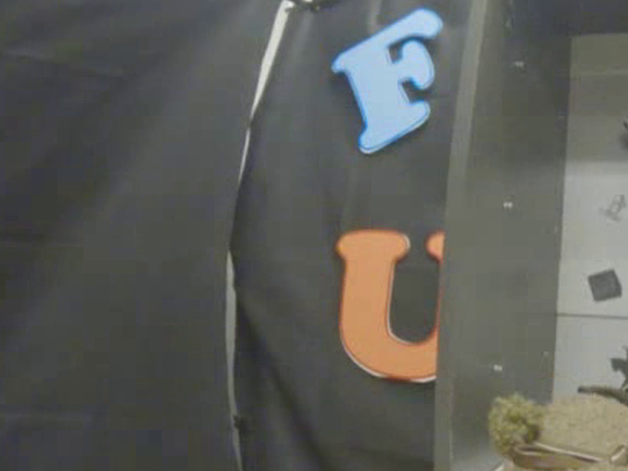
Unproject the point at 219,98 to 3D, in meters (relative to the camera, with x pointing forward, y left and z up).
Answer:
(1.222, 0.244, 0.359)

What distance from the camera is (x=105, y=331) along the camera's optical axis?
3.206ft

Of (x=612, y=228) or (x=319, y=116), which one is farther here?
(x=319, y=116)

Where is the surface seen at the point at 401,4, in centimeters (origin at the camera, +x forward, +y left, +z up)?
(114.7, -14.5, 61.8)

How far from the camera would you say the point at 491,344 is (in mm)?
433

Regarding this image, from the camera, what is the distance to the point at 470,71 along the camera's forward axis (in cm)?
42.3

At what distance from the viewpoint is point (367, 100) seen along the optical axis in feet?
3.638

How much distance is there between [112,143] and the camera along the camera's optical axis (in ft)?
3.404

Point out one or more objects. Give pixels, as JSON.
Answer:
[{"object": "thin brown ribbon bow", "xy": [609, 457]}]

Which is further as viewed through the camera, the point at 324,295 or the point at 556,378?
the point at 324,295

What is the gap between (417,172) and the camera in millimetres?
974

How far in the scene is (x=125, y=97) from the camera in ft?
3.470

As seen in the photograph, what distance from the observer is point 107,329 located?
981mm

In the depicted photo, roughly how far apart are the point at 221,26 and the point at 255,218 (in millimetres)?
552

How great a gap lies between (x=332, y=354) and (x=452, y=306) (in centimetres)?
63.0

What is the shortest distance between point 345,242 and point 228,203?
1.073 ft

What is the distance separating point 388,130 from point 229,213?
405 millimetres

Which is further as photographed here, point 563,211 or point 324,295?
point 324,295
